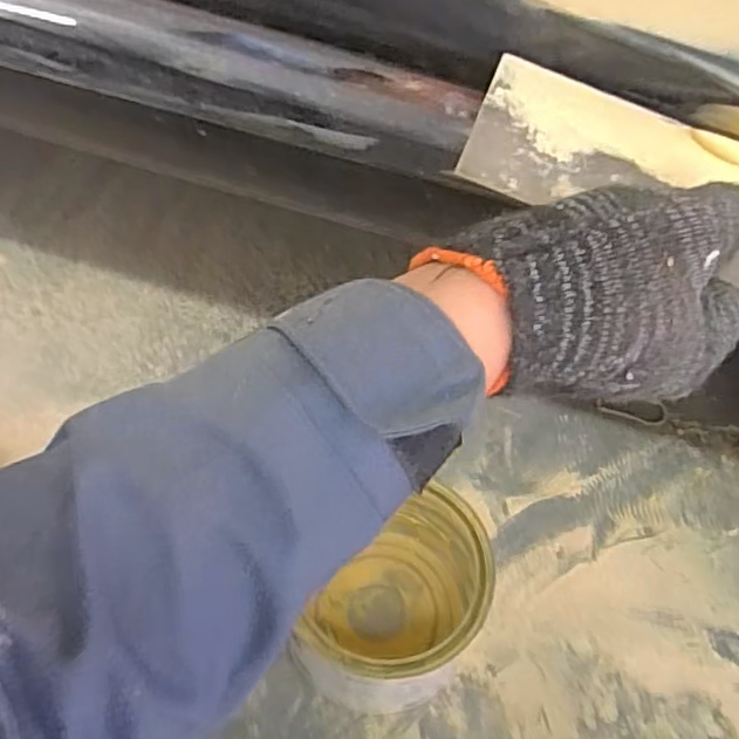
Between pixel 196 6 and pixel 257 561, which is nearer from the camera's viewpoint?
pixel 257 561

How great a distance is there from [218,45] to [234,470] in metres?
0.26

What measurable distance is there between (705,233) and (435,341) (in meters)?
0.09

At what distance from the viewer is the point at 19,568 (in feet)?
0.63

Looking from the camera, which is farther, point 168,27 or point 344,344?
point 168,27

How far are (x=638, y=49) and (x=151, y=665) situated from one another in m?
0.28

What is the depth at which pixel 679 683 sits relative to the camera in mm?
613

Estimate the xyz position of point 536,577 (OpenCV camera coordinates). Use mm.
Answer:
(156, 195, 661)

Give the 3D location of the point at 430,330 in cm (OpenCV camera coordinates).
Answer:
(1.8, -1.1, 21.1)

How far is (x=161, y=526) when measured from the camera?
0.647 feet

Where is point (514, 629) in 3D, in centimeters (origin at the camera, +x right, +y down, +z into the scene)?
(13.0, 23.3, 63.2)

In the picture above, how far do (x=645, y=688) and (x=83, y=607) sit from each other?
0.57m

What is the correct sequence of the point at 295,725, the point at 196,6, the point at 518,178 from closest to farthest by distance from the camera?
the point at 518,178 → the point at 196,6 → the point at 295,725

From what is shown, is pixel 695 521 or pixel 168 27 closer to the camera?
pixel 168 27

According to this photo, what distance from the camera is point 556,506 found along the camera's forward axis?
27.66 inches

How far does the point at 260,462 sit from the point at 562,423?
0.60 m

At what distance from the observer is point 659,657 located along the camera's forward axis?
2.049ft

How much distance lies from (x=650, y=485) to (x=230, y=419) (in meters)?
0.62

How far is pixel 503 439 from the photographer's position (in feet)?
2.38

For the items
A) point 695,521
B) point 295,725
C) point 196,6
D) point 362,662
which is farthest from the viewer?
point 695,521

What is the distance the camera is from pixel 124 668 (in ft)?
0.61

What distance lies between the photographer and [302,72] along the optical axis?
362 mm

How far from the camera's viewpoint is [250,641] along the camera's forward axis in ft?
0.70
